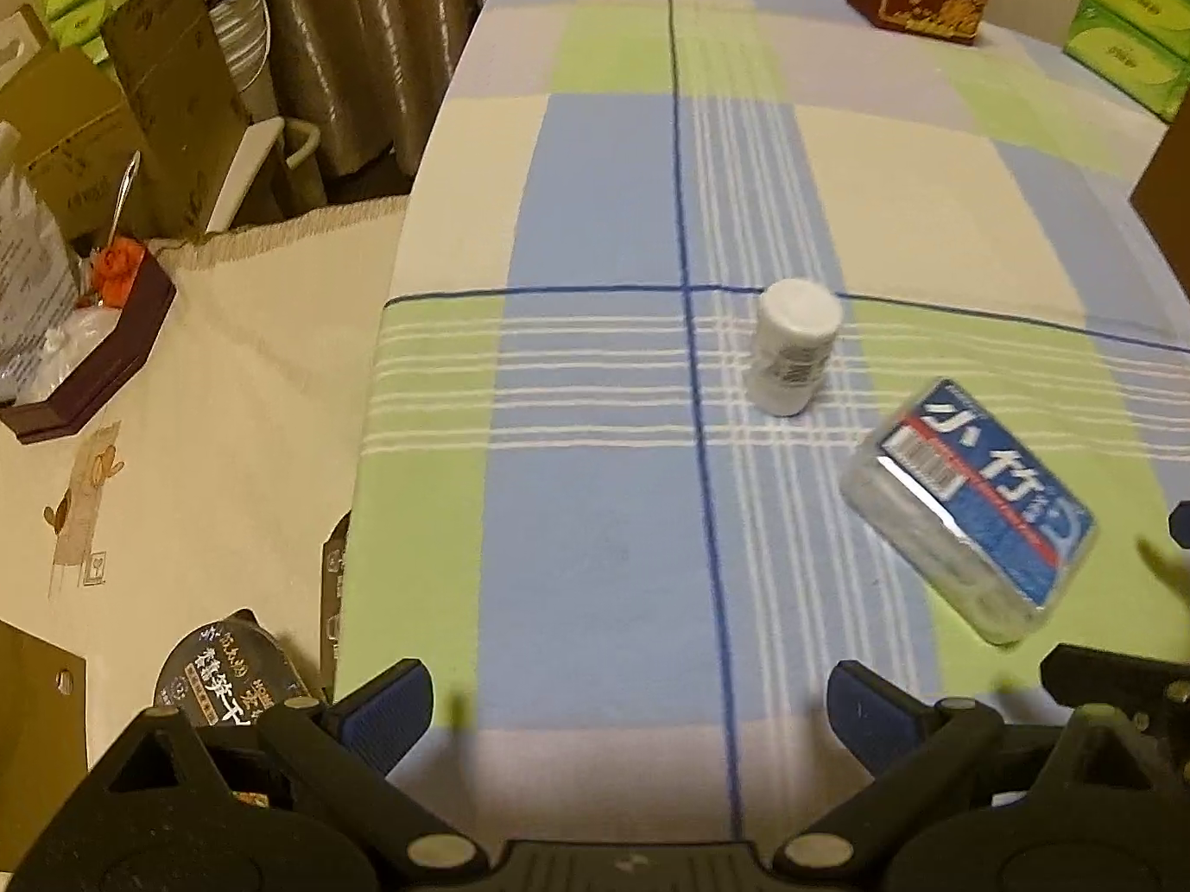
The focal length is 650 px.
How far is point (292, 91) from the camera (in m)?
1.114
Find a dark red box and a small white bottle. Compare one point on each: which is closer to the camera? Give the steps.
Dark red box: at (84, 376), depth ≈ 52.4 cm
Small white bottle: at (793, 352), depth ≈ 19.8 cm
Compare the depths: 19.8 < 52.4
Answer: small white bottle
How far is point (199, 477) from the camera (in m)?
0.517
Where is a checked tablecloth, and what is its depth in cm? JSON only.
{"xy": [591, 522], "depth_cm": 21.0}
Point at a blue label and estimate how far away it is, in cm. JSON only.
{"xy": [977, 514], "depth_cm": 18.0}
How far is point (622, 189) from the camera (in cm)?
28.2
